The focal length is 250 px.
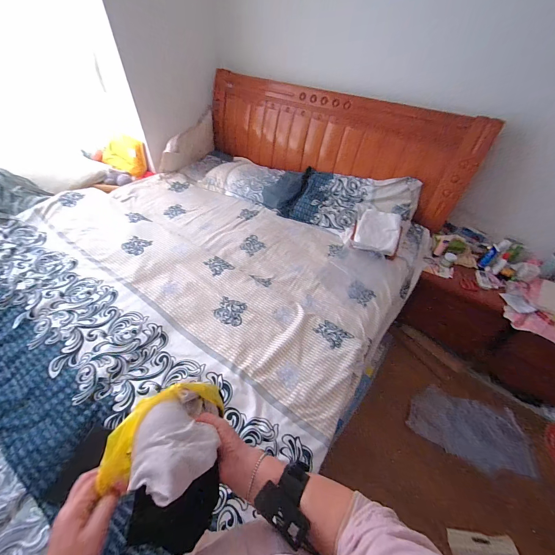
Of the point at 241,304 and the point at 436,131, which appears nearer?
the point at 241,304

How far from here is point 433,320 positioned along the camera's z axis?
169.0cm

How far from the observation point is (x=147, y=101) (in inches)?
69.34

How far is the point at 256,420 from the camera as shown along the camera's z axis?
75.3 centimetres

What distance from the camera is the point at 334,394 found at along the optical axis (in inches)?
32.86

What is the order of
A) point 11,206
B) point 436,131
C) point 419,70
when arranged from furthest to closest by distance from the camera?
point 419,70
point 11,206
point 436,131

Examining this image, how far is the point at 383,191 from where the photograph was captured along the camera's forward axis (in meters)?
1.579

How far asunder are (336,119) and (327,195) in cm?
47.6

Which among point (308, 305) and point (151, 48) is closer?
point (308, 305)

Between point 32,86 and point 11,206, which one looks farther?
point 32,86

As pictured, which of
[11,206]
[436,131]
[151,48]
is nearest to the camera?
[436,131]

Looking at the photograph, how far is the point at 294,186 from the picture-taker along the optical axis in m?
1.747

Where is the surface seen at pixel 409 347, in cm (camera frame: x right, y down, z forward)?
(98.0, 51.7, 187.5)

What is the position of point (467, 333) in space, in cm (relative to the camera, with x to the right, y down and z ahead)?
(118.2, 34.7, 156.5)

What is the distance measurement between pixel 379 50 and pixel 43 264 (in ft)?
8.868

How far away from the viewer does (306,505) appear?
35.6 centimetres

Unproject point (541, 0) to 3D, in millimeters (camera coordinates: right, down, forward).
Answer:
(1303, -1368, 1239)

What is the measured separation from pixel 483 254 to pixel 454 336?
54.1 cm

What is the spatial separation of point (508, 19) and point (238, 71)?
5.515 feet

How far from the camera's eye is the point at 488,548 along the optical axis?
1.049m

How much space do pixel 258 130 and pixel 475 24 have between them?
1.493 m

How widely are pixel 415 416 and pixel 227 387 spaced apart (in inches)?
56.92

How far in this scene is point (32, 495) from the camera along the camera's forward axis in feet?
2.079
